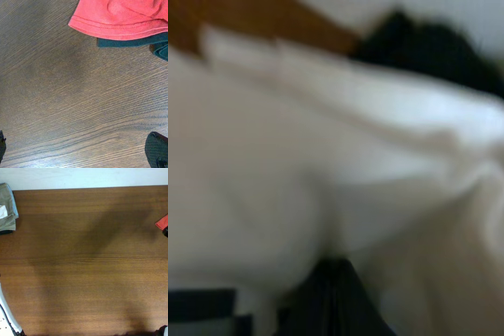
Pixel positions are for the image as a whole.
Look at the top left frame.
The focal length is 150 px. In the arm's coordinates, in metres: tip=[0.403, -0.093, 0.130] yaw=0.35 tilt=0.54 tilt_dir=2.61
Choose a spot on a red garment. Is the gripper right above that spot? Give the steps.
Red garment: pixel (146, 18)
Going straight down, the gripper lands at: (109, 105)
Gap right in the picture ≈ 0.048 m
Gap up in the picture ≈ 0.117 m
Picture right, in the arm's axes = (cos(yaw), sin(yaw)) = (cos(0.35), sin(0.35)) = (0.939, 0.343)
Picture up, in the arm's axes = (-sin(yaw), cos(yaw)) = (-0.343, 0.939)
Move = gap right × picture right + gap up × picture up = 0.048 × (0.939, 0.343) + 0.117 × (-0.343, 0.939) = (0.005, 0.126) m
Goal = tip + move = (0.403, -0.093) + (0.005, 0.126) = (0.408, 0.033) m
Distance to move = √(0.005² + 0.126²) = 0.126 m
Lined up (within 0.02 m)? 0.126 ≥ 0.02, so no
